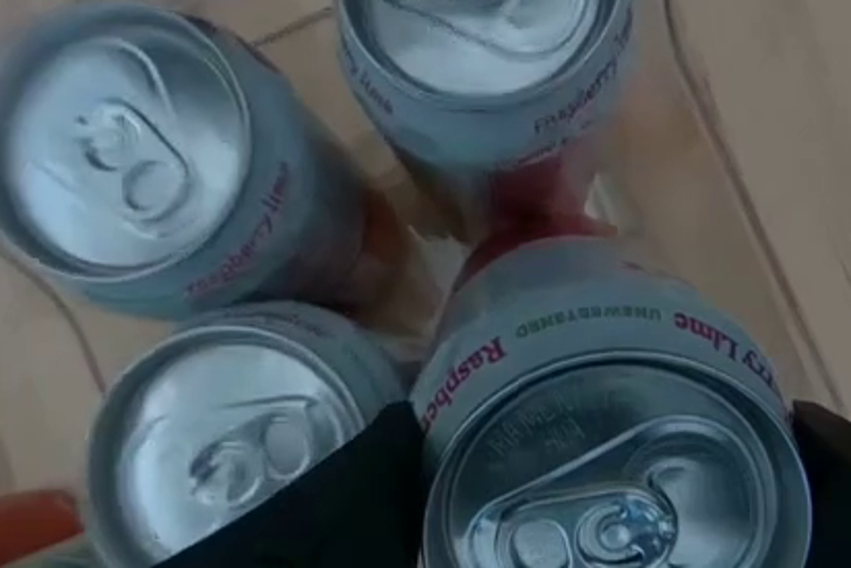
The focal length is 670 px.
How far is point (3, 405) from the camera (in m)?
0.250
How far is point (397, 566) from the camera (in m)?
0.083
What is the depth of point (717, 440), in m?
0.085
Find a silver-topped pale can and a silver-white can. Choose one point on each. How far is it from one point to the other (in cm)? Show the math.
Silver-topped pale can: at (616, 531), depth ≈ 8.7 cm
Silver-white can: at (484, 25), depth ≈ 12.4 cm
Difference in the image plane ≈ 8.5 cm
Depth difference = 12.4 - 8.7 = 3.7 cm
Total distance = √(difference in the image plane² + depth difference²) = √(8.5² + 3.7²) = 9.3 cm
